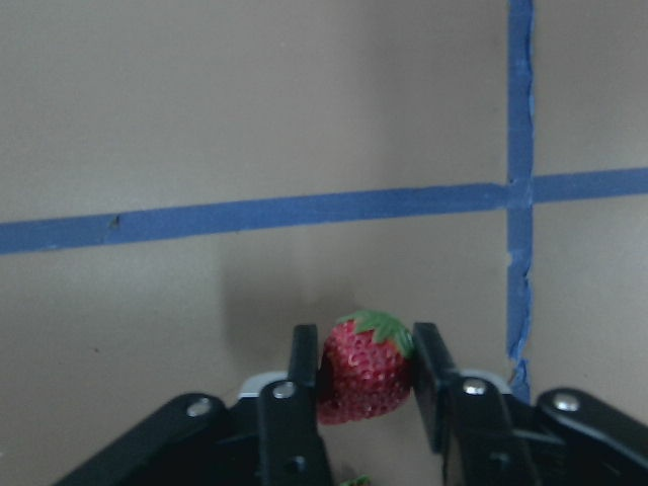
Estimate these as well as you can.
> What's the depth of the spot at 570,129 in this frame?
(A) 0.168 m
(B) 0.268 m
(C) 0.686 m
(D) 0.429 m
A
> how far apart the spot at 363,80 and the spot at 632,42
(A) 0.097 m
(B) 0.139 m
A
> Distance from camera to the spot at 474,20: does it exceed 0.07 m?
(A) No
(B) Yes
B
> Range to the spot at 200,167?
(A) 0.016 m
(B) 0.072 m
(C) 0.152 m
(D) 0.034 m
C
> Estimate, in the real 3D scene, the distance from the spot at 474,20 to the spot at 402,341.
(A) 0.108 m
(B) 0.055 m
A
